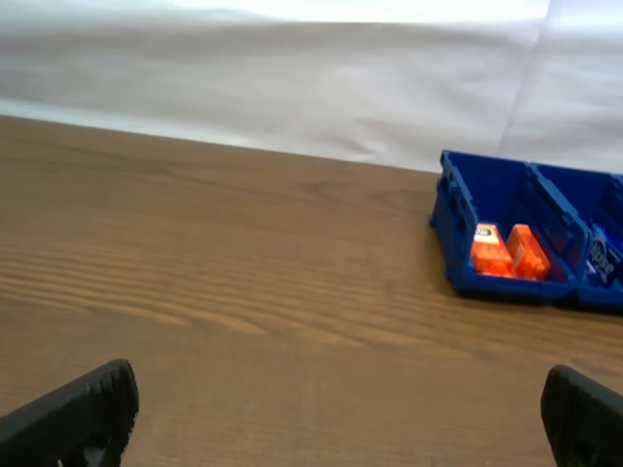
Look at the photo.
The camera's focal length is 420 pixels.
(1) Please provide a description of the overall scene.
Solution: A brown wood-grain surface extends towards a white backdrop, and most of it is bare. On the right stand two adjoining blue bins, one holding small orange items and the other holding blue items with some white markings. Dark gripper fingers are visible at the lower left and lower right edges.
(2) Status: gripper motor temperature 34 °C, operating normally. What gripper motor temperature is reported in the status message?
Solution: 34 °C
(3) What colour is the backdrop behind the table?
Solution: The backdrop is white.
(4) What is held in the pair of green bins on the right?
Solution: The bins are blue rather than green, and they hold small orange items and blue items.
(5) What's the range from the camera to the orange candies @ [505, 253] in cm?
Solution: roughly 38.6 centimetres
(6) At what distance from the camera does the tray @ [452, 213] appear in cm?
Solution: roughly 39.4 centimetres
